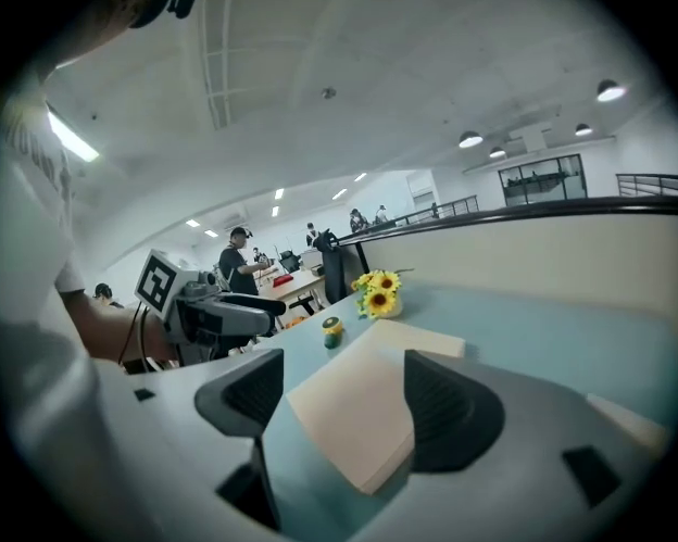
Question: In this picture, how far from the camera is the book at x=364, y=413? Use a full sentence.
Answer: From the lens, the book at x=364, y=413 is about 0.22 m away.

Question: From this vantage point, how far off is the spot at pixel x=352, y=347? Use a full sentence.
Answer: The distance from the camera to the spot at pixel x=352, y=347 comes out to 0.40 m.

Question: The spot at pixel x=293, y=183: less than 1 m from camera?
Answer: nope

